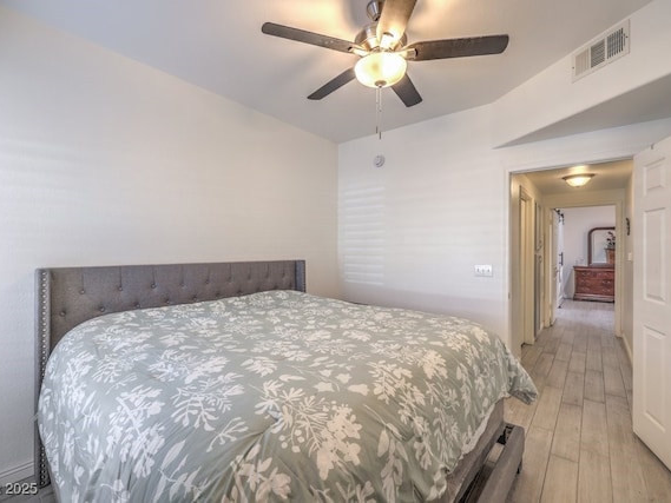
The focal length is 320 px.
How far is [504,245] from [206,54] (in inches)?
110

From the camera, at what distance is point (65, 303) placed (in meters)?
1.94

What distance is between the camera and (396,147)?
137 inches

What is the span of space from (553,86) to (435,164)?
1173 mm

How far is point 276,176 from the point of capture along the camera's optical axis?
10.7ft

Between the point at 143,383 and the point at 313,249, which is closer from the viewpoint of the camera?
the point at 143,383

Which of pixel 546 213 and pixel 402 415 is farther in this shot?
pixel 546 213

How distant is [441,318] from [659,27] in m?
1.90

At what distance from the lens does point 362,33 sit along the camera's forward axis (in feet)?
5.44

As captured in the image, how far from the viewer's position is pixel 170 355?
1339 millimetres

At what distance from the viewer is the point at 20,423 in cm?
190

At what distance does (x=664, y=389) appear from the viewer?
6.08 feet

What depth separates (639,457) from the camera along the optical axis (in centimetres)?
193

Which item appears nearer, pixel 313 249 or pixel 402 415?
pixel 402 415

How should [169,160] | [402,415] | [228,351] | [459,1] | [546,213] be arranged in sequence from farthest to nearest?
1. [546,213]
2. [169,160]
3. [459,1]
4. [228,351]
5. [402,415]

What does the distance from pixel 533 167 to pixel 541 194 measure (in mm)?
3156

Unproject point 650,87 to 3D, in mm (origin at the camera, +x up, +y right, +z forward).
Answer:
(904, 1739, 1669)

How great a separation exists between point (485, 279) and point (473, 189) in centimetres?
87

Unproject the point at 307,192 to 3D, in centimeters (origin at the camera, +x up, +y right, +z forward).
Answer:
(67, -31, 358)

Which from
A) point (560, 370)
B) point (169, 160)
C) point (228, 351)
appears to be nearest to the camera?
point (228, 351)

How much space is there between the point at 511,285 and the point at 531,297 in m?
1.74

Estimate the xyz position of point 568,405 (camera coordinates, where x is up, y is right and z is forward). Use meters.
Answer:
(-1.31, 1.98, 2.59)

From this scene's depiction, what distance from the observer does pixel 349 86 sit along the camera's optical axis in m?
2.57
